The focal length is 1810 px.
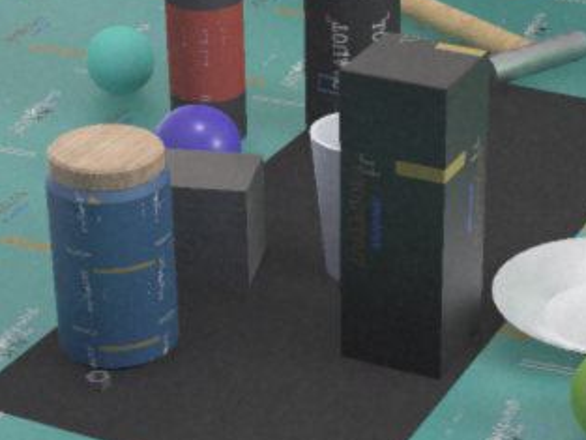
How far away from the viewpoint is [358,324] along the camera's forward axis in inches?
44.72

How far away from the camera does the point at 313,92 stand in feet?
4.712

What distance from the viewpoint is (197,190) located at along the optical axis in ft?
3.968

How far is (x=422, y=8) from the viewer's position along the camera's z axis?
165.7cm

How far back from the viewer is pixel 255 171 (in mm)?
1231

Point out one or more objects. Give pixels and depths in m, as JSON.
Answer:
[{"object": "hammer", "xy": [502, 44], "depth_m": 1.577}, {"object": "ball", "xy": [120, 60], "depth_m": 1.500}]

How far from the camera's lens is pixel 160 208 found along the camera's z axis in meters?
1.107
